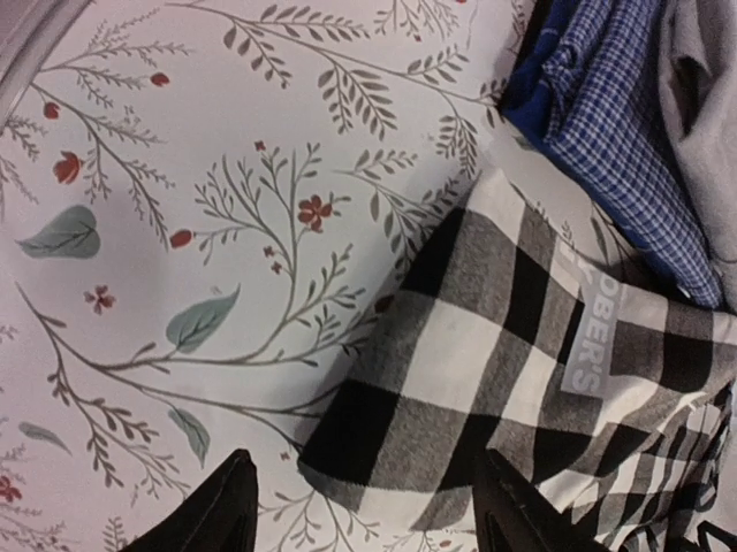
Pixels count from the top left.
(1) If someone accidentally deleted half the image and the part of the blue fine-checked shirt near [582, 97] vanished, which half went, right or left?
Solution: right
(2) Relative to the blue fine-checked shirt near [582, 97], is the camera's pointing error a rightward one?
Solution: no
